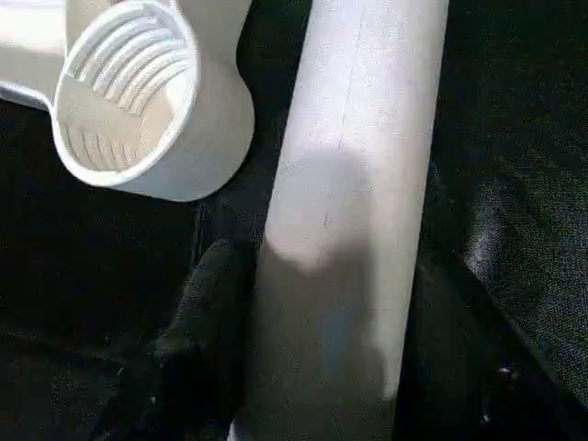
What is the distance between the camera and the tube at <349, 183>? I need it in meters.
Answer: 0.086
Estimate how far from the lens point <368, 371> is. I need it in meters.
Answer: 0.078
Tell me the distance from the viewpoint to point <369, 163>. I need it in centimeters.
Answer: 8.8
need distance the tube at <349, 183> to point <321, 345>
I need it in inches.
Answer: 1.5
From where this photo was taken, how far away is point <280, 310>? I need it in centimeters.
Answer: 8.4
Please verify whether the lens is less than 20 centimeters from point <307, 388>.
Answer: yes
